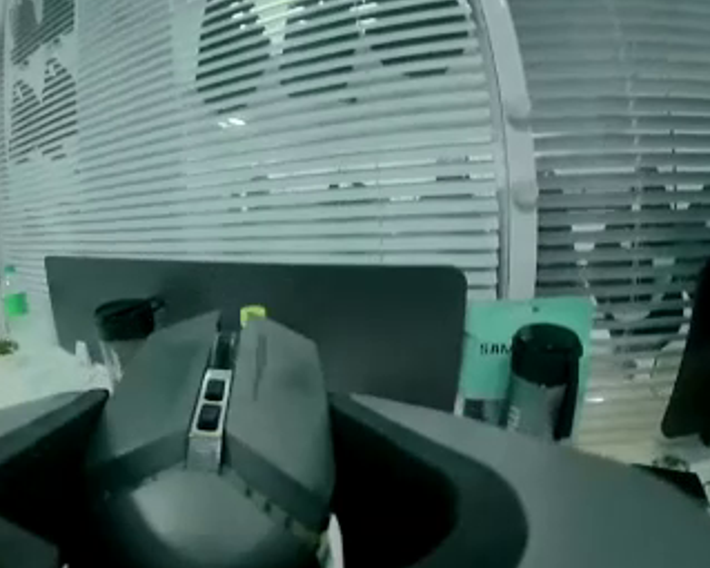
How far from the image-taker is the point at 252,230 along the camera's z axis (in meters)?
0.498

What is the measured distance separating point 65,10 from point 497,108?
0.947m

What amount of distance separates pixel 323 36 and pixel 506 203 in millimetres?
336

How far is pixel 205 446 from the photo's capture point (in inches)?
3.09

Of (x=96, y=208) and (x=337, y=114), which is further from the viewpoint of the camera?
(x=96, y=208)

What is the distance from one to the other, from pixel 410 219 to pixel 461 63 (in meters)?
0.214

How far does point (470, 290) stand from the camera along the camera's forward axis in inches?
17.95

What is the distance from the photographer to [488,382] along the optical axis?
1.386 ft

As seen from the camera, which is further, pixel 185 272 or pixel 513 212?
pixel 185 272

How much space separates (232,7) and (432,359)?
60.8 cm

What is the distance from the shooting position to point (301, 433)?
0.091 meters

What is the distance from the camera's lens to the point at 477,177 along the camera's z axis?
0.427 meters

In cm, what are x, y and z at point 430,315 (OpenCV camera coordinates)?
(8.8, 3.6, 41.6)

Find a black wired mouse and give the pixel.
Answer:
[194, 549]

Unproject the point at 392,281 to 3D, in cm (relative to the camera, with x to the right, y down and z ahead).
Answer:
(4.4, -0.2, 41.3)

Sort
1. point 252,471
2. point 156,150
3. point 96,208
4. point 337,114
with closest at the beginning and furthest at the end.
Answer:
point 252,471
point 337,114
point 156,150
point 96,208

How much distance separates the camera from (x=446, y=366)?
0.430 metres

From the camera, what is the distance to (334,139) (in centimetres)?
45.1
